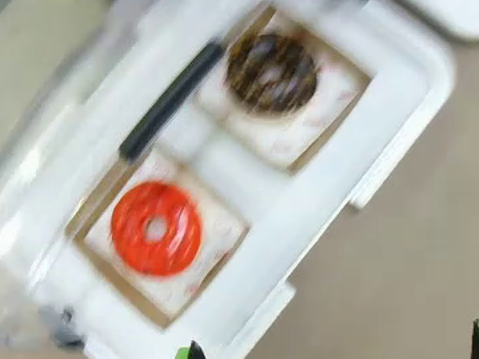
[request] Suppose a toss meant for the red-glazed donut @ [154, 199] hit the chocolate donut @ [272, 72] instead. Did it go wide to the right or left of the target, as seen by the camera?
[reply] right
[request] Turn the picture a quarter turn counterclockwise: would the chocolate donut @ [272, 72] be above or below the red-glazed donut @ [154, 199]?
[reply] above
